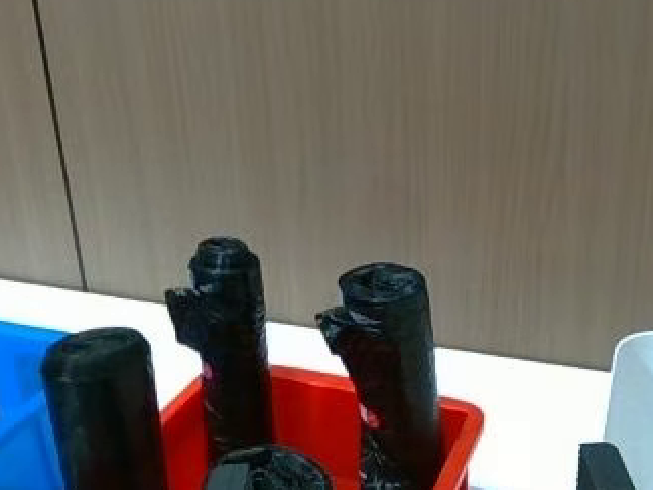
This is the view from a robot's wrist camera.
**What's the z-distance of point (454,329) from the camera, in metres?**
0.653 m.

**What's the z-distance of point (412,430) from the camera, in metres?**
0.410 m.

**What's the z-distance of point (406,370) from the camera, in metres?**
0.395 m.

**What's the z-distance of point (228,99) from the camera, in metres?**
0.649 m.

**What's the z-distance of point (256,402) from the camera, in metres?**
0.468 m.

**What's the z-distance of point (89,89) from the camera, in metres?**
0.697 m.

